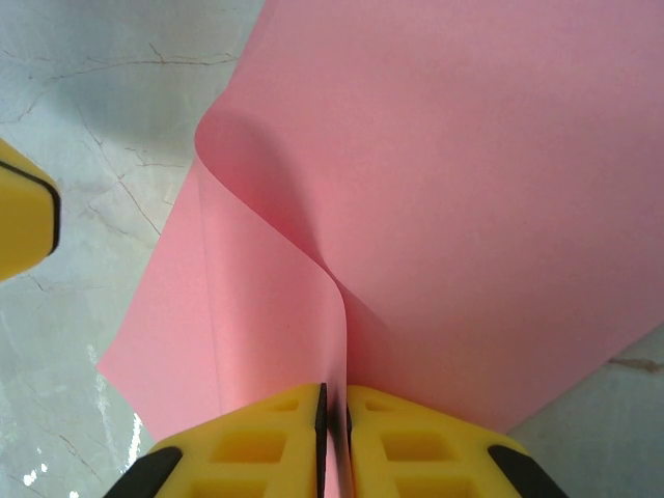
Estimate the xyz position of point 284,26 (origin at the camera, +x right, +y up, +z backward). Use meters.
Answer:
(-0.009, 0.049, -0.088)

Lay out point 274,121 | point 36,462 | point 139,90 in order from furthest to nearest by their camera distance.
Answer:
point 36,462 > point 139,90 > point 274,121

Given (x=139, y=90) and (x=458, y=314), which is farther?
(x=139, y=90)

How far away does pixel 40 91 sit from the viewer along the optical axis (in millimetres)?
147

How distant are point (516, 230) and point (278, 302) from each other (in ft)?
0.18

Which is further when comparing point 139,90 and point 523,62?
point 139,90

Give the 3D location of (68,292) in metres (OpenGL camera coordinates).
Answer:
(-0.099, -0.016, -0.156)

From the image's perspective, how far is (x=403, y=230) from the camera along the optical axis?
0.259 feet

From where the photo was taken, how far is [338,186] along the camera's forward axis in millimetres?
85

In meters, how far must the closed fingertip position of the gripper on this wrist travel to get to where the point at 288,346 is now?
0.02

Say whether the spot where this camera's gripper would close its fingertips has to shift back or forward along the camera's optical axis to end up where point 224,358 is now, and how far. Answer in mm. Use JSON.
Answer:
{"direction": "forward", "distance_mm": 20}

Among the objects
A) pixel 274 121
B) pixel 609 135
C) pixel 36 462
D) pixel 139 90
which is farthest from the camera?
pixel 36 462

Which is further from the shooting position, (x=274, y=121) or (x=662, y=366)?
(x=274, y=121)

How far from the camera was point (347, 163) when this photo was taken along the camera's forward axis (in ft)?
0.27

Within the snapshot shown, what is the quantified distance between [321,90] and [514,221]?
0.05 metres

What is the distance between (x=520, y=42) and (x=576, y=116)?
0.049ft

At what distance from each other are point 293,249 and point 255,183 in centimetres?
1.9

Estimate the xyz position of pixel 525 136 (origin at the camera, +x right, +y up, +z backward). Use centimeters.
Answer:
(3.2, 1.9, -6.6)

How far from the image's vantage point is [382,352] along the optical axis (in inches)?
3.33

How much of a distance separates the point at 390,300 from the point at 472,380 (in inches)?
0.83

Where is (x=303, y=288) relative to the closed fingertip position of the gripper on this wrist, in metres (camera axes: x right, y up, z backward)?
(-0.007, 0.026, -0.001)

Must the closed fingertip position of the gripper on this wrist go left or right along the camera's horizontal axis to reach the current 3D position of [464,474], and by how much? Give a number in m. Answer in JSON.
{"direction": "right", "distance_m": 0.017}

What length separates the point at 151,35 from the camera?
0.365 feet

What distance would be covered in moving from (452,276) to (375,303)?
0.056 feet

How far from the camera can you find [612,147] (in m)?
0.06

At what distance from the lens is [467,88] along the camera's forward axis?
69mm

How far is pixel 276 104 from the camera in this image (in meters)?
0.09
